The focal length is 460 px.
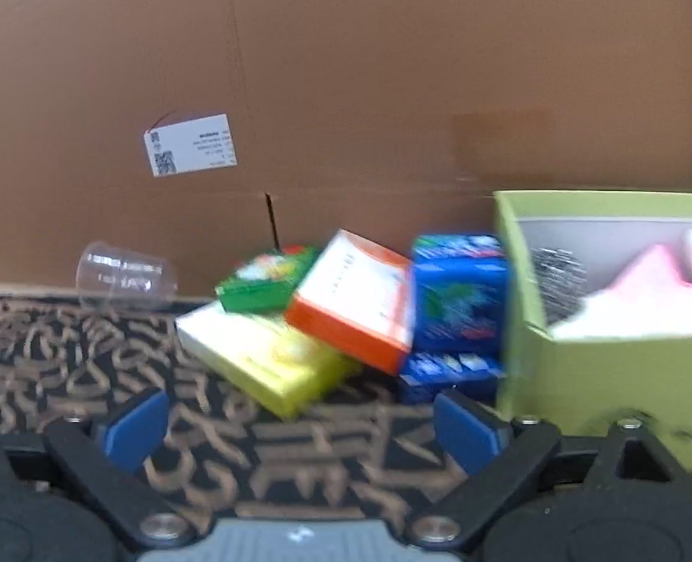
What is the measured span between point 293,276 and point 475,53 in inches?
7.24

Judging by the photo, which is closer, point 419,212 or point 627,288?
point 627,288

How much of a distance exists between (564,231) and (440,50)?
13.3 centimetres

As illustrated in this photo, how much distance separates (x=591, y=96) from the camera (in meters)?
0.245

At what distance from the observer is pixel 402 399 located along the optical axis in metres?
0.258

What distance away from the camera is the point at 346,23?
0.846 feet

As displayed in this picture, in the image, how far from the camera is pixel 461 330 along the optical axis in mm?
242

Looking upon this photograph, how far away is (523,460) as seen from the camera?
75 millimetres

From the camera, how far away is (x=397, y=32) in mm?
254

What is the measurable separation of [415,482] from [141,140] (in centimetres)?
30.9

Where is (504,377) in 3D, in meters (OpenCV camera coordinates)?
(0.082, 0.049, 0.224)

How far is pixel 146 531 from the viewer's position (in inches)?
2.04

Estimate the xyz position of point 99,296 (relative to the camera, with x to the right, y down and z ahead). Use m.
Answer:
(-0.208, 0.013, 0.352)

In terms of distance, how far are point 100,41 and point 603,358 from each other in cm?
38.6

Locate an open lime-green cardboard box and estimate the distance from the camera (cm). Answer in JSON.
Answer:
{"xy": [654, 382], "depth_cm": 13.9}

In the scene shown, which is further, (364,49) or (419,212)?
(419,212)

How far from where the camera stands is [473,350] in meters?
0.247

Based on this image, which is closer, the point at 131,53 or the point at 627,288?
the point at 627,288
